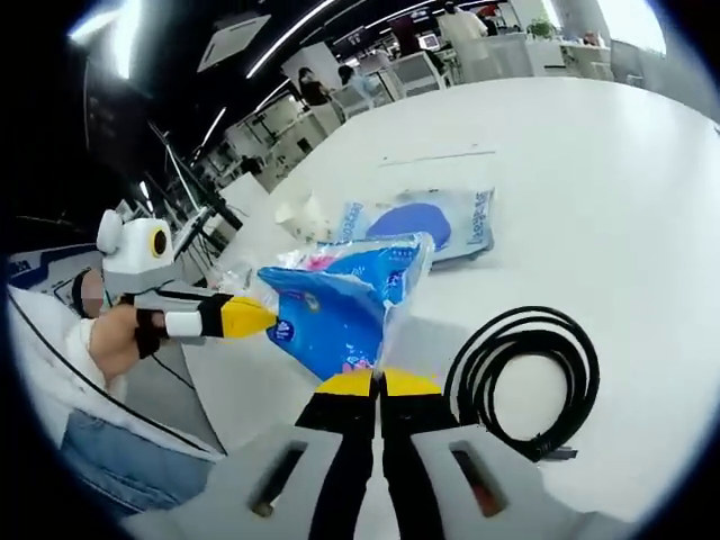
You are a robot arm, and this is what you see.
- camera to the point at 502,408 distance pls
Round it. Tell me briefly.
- It's about 0.13 m away.
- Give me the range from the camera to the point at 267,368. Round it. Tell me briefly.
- 0.26 m from the camera.
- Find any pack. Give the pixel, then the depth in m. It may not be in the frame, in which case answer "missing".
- 339,313, 0.16 m
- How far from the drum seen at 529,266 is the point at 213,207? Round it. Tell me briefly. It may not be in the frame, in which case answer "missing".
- missing
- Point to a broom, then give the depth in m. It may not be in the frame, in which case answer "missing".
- missing
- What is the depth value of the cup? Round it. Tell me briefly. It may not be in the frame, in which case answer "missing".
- Approximately 0.31 m.
